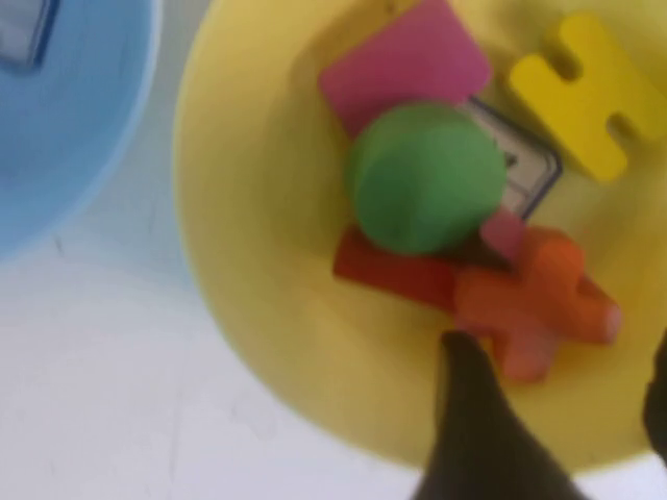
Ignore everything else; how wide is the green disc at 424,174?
about 0.032 metres
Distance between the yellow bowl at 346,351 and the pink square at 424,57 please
about 0.068 metres
